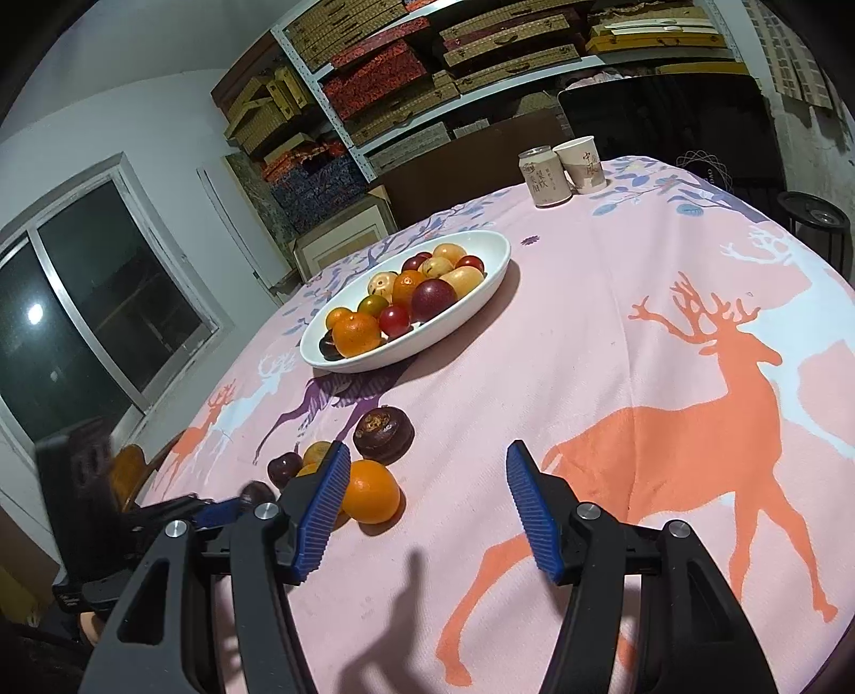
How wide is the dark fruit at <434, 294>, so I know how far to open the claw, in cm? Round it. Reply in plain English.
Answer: A grasp on the dark fruit at <434, 294> requires a jaw opening of about 4 cm.
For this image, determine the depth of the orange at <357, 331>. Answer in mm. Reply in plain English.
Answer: The orange at <357, 331> sits 297 mm from the camera.
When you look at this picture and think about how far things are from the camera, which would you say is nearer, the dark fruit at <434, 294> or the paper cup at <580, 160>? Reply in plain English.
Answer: Comparing the dark fruit at <434, 294> and the paper cup at <580, 160>, the smaller distance from the camera belongs to the dark fruit.
